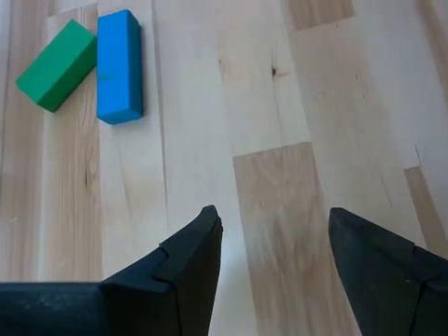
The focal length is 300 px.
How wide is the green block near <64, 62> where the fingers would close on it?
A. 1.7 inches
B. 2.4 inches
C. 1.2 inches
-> C.
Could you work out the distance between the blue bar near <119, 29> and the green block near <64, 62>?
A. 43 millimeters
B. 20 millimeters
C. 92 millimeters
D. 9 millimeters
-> A.
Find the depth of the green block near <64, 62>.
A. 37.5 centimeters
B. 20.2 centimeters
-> B.
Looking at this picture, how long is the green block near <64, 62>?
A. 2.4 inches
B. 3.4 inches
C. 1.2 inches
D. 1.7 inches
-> A.
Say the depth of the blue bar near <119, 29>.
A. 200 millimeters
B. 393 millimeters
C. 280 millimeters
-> A.
